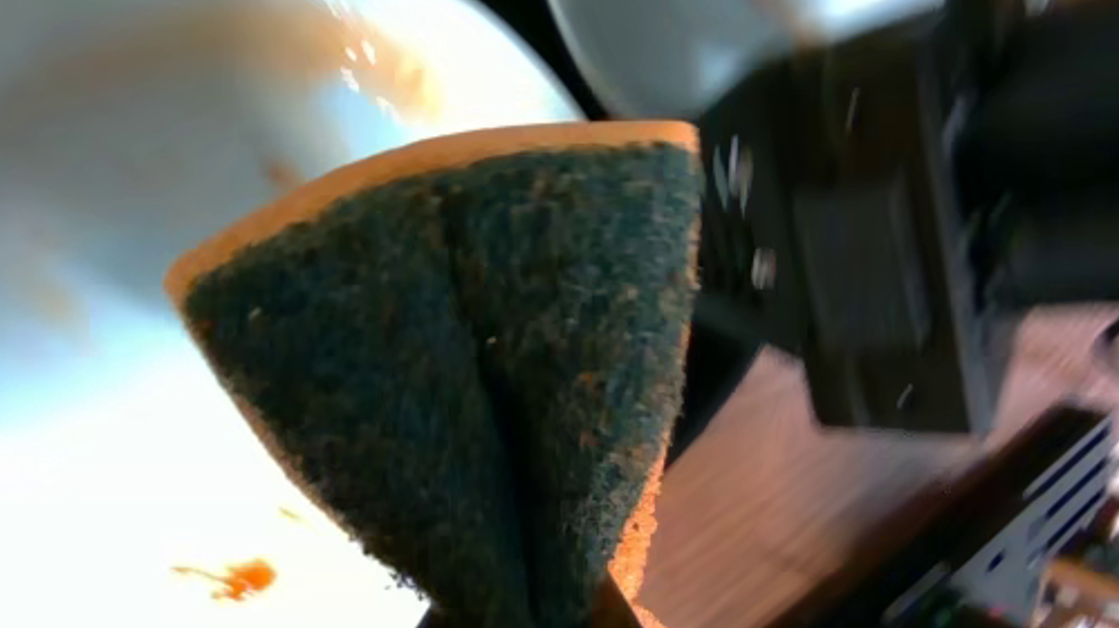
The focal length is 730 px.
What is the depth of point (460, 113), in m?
0.178
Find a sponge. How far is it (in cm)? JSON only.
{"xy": [438, 308], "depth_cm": 7.1}
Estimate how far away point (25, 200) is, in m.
0.139
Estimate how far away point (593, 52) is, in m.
0.197
